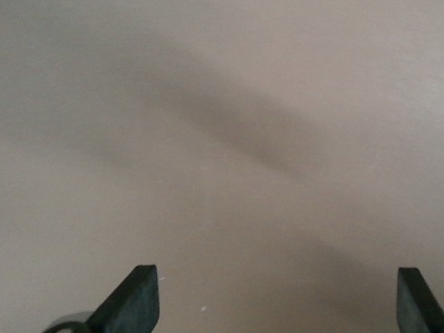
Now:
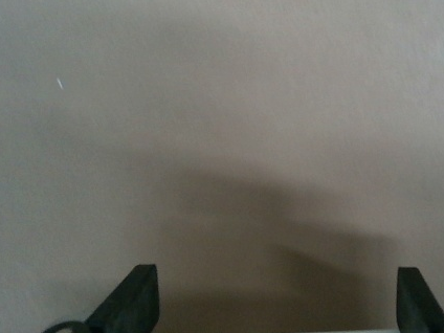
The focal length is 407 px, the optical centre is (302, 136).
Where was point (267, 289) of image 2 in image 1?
out of view
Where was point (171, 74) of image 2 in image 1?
[282, 319]
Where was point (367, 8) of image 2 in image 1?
hidden
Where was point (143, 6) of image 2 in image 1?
[274, 278]
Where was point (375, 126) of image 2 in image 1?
out of view
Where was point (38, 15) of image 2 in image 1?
[201, 272]
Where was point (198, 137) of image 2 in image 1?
out of view
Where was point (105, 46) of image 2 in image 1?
[242, 297]
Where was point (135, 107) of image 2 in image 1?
out of view
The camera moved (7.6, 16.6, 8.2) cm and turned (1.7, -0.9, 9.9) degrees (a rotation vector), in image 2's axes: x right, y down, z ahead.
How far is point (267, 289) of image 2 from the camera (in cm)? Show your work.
In image 1: out of view, so can't triangulate
Depth by eye ≈ 22.6 cm
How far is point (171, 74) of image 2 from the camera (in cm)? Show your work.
In image 1: (282, 319)
Lens distortion: small
With the camera's turn undone = (282, 319) rotated by (-1.7, 0.9, -9.9) degrees = (321, 334)
Shift in y = 334 − 74 = 260 px
Pixels from centre = 334 − 136 = 198 px
Depth = (focal length × move down − pixels from centre × move ahead) / shift = (407 × 16.6 − 198 × 8.2) / 260 = (6756.2 − 1623.6) / 260 = 5132.6 / 260 = 19.7 cm
